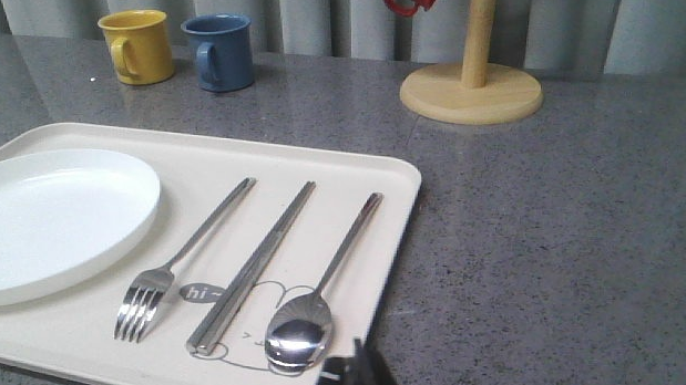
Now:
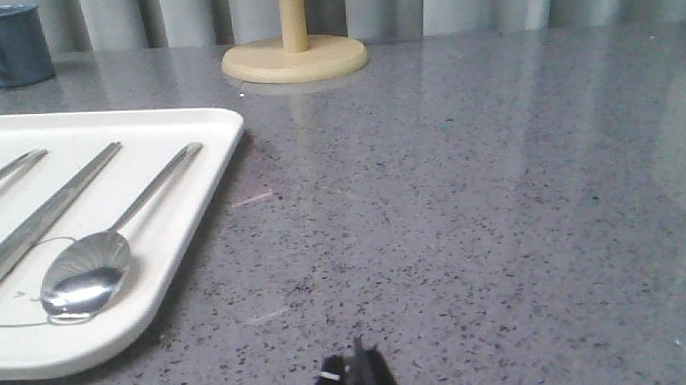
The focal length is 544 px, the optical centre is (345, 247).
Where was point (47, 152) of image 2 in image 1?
[255, 181]
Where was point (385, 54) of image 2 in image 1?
[561, 96]
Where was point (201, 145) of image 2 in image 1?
[382, 197]
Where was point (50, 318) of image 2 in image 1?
[270, 365]
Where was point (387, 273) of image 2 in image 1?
[540, 383]
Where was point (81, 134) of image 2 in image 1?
[281, 164]
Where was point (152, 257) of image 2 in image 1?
[344, 319]
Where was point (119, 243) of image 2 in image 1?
[319, 305]
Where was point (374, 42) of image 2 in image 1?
[551, 76]
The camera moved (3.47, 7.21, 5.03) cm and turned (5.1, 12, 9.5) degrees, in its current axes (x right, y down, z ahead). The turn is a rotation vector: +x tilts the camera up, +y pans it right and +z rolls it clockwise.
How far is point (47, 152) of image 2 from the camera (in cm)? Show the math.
Match in image 1: (255, 181)
Lens distortion: small
Corrected for the turn = (255, 181) rotated by (-5.1, -12, -9.5) degrees = (127, 254)
Parallax in y = 254 − 152 = 102 px
Pixels from centre = 254 − 247 = 7 px
Depth = (focal length × move down − pixels from centre × move ahead) ÷ parallax = (544 × 7.21 − 7 × 5.03) ÷ 102 = (3922.24 − 35.21) ÷ 102 = 3887.03 ÷ 102 = 38.1 cm
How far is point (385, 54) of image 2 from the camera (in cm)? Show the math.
Match in image 1: (561, 96)
Lens distortion: small
Corrected for the turn = (561, 96) rotated by (-5.1, -12, -9.5) degrees = (413, 132)
Parallax in y = 132 − 54 = 78 px
Pixels from centre = 132 − 247 = -115 px
Depth = (focal length × move down − pixels from centre × move ahead) ÷ parallax = (544 × 7.21 − (-115) × 5.03) ÷ 78 = (3922.24 − (-578.45)) ÷ 78 = 4500.69 ÷ 78 = 57.7 cm
